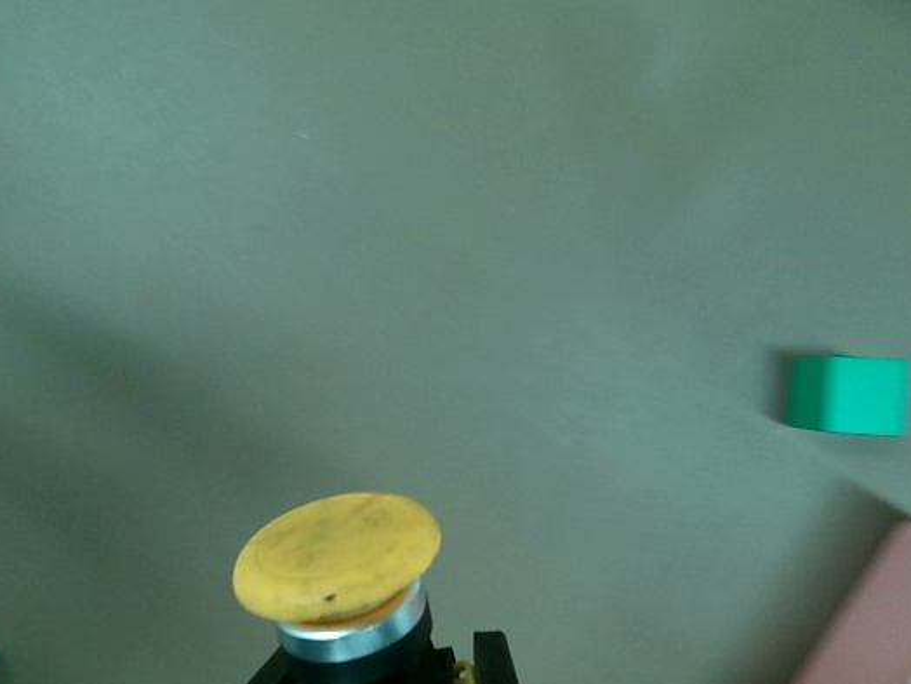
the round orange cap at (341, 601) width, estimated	4.0 cm
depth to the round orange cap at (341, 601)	11.9 cm
